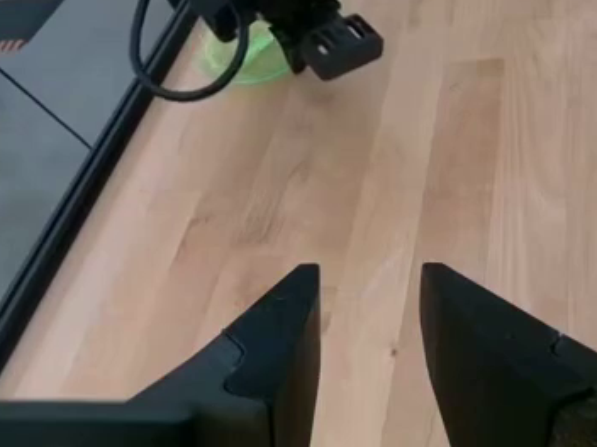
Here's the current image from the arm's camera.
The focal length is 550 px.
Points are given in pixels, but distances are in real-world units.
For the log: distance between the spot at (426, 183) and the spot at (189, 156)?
Looks like 22.6 centimetres.
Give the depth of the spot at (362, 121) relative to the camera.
Maybe 45.9 centimetres.
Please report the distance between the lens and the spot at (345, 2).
56.4 centimetres or so.
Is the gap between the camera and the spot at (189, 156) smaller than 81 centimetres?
Yes
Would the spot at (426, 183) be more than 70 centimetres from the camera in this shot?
No
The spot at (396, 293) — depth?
36.1 centimetres.
